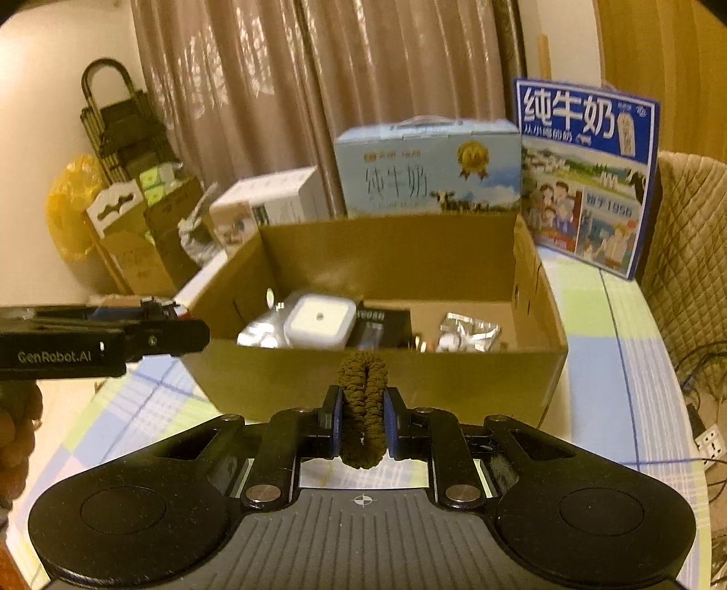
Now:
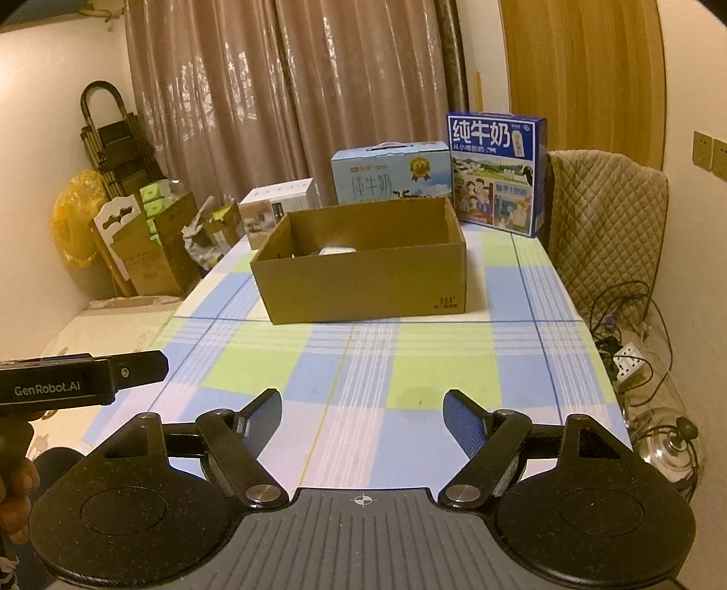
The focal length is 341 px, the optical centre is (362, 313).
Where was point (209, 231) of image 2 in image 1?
[208, 225]
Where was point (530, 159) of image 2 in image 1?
[644, 162]
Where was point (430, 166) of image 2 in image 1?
[490, 156]
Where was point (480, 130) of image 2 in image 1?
[567, 106]
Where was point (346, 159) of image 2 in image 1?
[357, 142]
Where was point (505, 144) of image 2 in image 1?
[607, 133]
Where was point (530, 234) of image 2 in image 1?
[628, 275]
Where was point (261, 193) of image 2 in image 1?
[244, 189]
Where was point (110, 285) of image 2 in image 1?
[110, 280]
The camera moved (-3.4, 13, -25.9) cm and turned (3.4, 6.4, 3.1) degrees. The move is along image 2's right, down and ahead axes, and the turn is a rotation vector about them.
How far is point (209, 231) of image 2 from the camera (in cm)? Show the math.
In image 1: (208, 225)
Lens distortion: too large to triangulate
Depth ≈ 129.2 cm
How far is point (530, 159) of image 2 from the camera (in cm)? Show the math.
In image 1: (644, 162)
Lens distortion: too large to triangulate
Depth ≈ 60.5 cm
